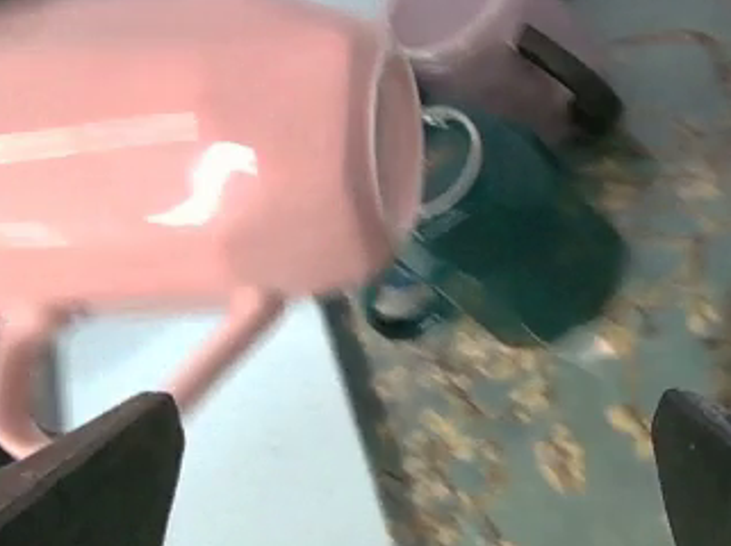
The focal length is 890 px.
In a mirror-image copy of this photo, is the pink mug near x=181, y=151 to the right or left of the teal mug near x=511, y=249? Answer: Right.
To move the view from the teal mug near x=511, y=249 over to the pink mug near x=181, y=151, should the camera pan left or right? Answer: Left.
